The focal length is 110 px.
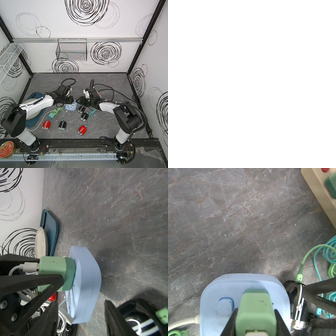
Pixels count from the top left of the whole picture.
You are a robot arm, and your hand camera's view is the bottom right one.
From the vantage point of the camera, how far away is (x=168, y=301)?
0.502ft

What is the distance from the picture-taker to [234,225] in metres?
0.180

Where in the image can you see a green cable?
(311,250)

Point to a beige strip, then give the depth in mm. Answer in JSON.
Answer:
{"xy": [318, 187], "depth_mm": 207}

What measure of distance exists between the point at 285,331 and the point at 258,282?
5.0 centimetres

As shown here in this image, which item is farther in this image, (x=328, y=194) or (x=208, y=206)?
(x=328, y=194)

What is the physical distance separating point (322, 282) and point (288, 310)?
0.052 m

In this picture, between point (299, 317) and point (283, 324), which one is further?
point (299, 317)

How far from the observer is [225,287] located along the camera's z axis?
0.372ft

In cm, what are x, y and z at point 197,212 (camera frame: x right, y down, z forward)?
(-8.2, -5.5, 16.6)

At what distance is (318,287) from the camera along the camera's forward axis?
0.125 m

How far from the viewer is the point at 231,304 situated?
11.1 centimetres

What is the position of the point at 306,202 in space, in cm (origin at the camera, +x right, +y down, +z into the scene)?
(11.5, -9.6, 22.1)

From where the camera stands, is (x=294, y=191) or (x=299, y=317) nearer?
(x=299, y=317)

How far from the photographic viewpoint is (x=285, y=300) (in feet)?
0.362

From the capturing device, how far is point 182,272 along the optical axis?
158 millimetres

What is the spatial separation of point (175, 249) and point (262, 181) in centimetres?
17.8

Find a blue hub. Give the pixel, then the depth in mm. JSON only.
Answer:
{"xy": [212, 296], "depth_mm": 115}

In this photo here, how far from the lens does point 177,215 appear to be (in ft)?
0.521

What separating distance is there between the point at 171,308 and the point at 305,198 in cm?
29.5
